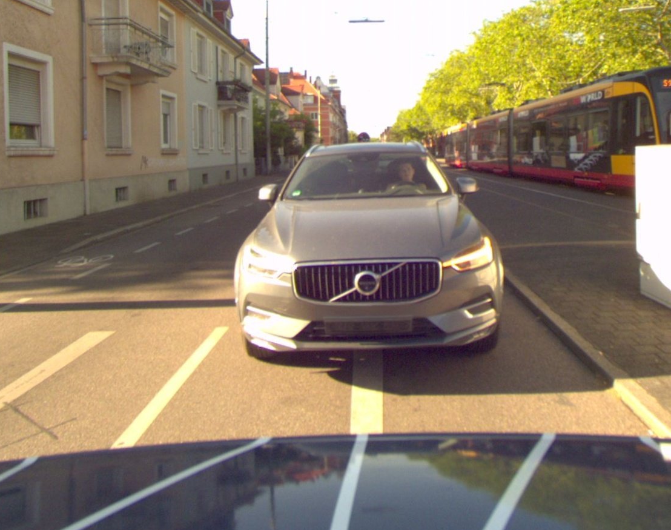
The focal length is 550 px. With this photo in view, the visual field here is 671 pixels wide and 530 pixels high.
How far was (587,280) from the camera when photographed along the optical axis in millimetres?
6427

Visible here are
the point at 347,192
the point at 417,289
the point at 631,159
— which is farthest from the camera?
the point at 631,159

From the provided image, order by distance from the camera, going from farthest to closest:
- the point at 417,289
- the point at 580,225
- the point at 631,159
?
the point at 631,159 → the point at 580,225 → the point at 417,289

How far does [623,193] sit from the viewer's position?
14192 mm

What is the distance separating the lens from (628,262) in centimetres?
724

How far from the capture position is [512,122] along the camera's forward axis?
24.4 m

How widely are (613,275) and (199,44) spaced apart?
2167 cm

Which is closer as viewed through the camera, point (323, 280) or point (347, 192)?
point (323, 280)

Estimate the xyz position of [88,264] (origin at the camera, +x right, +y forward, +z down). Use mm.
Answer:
(-4042, 9474, -74)

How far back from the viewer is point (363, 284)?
11.8 ft

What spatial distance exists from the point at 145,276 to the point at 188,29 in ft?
54.5

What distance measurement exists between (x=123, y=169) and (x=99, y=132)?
1.82 m

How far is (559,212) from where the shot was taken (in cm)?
1271

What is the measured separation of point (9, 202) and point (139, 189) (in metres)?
6.24

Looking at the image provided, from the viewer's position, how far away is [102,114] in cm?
1490

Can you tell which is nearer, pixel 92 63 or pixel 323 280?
pixel 323 280

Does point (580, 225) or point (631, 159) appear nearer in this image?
point (580, 225)

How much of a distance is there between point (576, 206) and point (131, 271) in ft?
35.0

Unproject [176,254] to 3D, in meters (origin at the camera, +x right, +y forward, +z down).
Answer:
(-2.79, 10.08, -0.26)

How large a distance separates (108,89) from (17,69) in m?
4.06

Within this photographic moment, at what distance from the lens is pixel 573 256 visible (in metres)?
7.81

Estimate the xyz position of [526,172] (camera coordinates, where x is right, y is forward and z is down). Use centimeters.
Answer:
(812, 2266, -392)

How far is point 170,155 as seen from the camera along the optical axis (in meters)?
19.9
